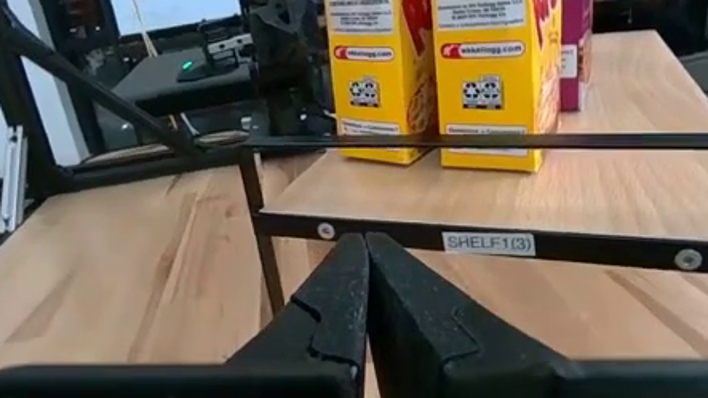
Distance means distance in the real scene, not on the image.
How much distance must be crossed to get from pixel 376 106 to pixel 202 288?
280 millimetres

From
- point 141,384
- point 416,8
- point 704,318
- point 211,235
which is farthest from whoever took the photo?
point 211,235

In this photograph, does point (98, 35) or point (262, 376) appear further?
point (98, 35)

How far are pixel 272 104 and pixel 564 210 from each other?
1.914 feet

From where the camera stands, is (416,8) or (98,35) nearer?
(416,8)

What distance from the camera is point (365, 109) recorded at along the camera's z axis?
0.258m

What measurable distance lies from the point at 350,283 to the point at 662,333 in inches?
13.41

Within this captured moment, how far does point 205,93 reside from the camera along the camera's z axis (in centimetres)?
104.8

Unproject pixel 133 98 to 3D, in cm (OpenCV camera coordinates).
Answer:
(-46.4, -21.1, 104.8)

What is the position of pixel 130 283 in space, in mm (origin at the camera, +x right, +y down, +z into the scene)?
(-211, 80, 480)

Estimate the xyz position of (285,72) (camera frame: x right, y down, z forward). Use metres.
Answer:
(-0.097, -0.178, 0.715)

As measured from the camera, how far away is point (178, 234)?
0.565m

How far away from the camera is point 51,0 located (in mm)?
3179

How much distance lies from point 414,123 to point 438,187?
40 mm

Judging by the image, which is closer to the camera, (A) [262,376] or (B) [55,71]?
(A) [262,376]

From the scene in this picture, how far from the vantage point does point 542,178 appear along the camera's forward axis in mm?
231

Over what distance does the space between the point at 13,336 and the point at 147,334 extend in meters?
0.125

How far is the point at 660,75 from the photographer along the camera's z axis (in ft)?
1.157

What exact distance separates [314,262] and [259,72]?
0.347 meters

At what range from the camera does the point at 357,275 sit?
8.4 cm

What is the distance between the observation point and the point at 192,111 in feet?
3.515

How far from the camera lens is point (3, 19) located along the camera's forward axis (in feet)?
2.052

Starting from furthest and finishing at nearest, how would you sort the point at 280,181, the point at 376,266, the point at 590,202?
the point at 280,181, the point at 590,202, the point at 376,266
